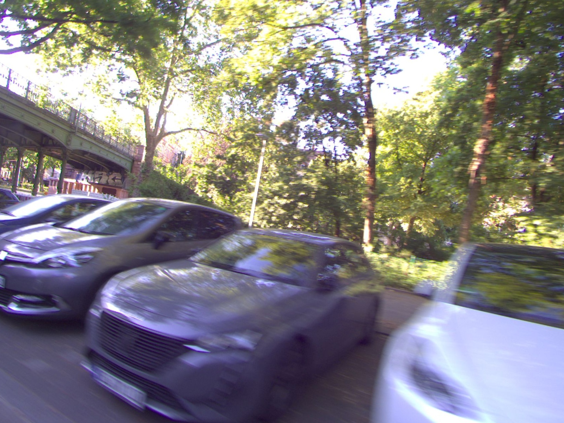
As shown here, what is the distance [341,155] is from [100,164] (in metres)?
30.6

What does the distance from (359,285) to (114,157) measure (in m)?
35.1

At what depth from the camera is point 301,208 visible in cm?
1336

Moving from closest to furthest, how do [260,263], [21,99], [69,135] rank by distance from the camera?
[260,263] → [21,99] → [69,135]

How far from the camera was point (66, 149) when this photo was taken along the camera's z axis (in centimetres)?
2505

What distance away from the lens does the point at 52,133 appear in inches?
926

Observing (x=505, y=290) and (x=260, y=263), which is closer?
(x=505, y=290)

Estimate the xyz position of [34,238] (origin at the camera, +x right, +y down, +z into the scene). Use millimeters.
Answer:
(-2902, 304, 3941)

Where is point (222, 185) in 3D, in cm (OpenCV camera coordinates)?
(-301, -128, 1752)

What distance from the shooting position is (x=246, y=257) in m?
4.96

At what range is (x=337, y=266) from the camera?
5.08 meters

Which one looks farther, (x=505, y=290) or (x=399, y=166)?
(x=399, y=166)

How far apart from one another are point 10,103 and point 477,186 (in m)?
23.4

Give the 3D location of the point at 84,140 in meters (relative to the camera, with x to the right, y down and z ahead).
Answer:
(-16.08, -5.56, 27.66)

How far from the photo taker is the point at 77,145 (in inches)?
1061

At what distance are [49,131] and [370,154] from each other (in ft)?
72.9

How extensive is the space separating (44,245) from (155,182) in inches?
726

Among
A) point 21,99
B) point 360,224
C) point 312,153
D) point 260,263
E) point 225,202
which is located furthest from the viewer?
point 21,99

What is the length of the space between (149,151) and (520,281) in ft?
71.6

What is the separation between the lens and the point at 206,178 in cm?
1766

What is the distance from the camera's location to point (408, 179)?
28009mm

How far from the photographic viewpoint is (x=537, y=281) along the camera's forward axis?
4983mm

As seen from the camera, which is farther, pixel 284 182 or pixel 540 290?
pixel 284 182
